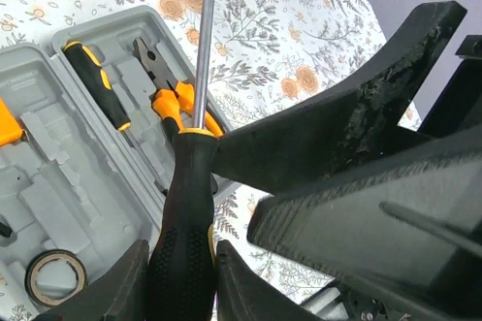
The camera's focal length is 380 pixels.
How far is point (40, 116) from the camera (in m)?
0.30
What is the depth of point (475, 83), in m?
0.15
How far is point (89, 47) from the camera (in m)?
0.34
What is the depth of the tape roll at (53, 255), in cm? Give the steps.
Physical size ≈ 4.1 cm
Opposite edges: (29, 294), (77, 260)
Apparent size = √((77 − 29)² + (294 − 260)²) = 59 px
Distance = focal length × physical size / apparent size = 380 × 4.1 / 59 = 26.4 cm
